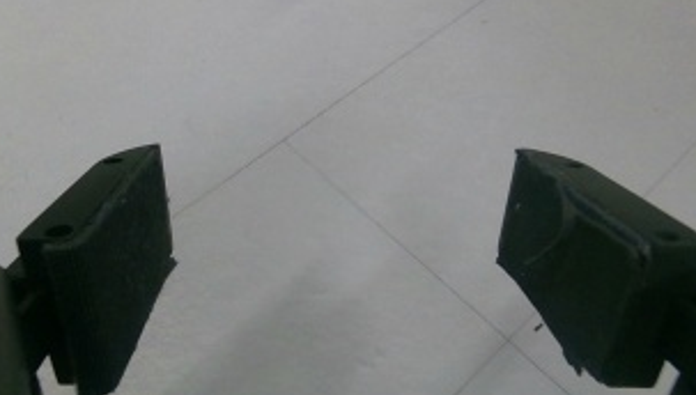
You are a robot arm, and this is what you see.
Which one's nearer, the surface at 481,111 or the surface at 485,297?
surface at 485,297

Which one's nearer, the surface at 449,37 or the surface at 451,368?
surface at 451,368

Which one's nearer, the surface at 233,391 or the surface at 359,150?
surface at 233,391

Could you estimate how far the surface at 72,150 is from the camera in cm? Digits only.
16.1

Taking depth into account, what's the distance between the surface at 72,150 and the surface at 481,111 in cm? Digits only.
13.8

